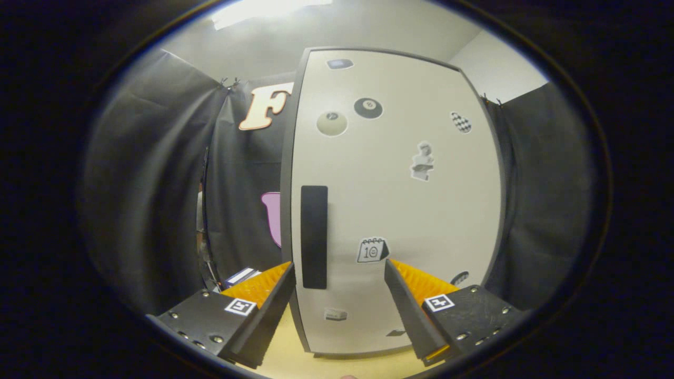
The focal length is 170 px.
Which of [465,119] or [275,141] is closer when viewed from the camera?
[465,119]

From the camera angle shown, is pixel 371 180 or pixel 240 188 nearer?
pixel 371 180

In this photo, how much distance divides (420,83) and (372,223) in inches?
10.88

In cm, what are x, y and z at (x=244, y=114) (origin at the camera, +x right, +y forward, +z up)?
(-48.7, 67.5, 47.3)

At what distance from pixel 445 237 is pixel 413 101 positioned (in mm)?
236

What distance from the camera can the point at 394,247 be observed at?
20.7 cm

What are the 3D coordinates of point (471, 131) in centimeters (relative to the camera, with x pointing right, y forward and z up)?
(21.4, 20.5, 12.2)

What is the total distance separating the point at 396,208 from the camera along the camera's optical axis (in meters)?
0.207

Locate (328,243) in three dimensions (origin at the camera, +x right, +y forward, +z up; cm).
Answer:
(-1.6, 20.8, -6.7)

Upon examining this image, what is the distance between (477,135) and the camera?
0.204 metres

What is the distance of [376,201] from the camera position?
0.679 feet

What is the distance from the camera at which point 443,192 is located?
0.206 metres

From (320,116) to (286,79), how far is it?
0.781 m

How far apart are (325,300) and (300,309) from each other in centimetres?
5.2

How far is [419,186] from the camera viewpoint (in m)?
0.206

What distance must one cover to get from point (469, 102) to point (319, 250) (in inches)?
15.17

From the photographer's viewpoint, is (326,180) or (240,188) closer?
(326,180)

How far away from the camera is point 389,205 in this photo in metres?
0.207

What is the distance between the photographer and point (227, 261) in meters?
0.651

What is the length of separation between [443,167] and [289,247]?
9.49 inches

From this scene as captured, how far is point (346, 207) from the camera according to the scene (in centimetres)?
20.8
